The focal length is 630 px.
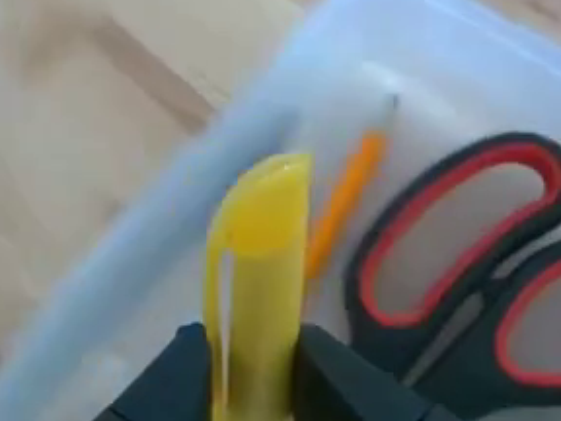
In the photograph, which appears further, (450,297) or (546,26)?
(546,26)

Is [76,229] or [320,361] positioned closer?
[320,361]

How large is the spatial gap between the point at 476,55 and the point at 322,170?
0.192 feet

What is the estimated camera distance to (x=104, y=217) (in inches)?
8.02

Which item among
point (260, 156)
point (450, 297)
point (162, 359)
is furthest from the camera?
point (260, 156)

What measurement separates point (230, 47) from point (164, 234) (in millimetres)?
68

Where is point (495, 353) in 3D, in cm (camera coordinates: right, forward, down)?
(5.4, 16.5, 3.6)

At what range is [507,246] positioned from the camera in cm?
17.4

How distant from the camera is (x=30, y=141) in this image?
0.710 ft

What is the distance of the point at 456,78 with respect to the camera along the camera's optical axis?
7.99 inches

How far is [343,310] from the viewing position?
181 millimetres

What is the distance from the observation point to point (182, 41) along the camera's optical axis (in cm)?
22.1

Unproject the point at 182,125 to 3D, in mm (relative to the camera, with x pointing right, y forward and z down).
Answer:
(-33, 211, -28)

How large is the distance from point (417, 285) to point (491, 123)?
0.055 m

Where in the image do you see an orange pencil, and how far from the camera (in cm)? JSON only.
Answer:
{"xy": [341, 203], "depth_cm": 19.0}

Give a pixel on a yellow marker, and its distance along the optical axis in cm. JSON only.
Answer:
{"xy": [250, 363], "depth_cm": 9.9}

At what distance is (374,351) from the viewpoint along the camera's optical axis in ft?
0.558

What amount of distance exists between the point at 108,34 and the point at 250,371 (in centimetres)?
16.5

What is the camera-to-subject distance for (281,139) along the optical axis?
203mm
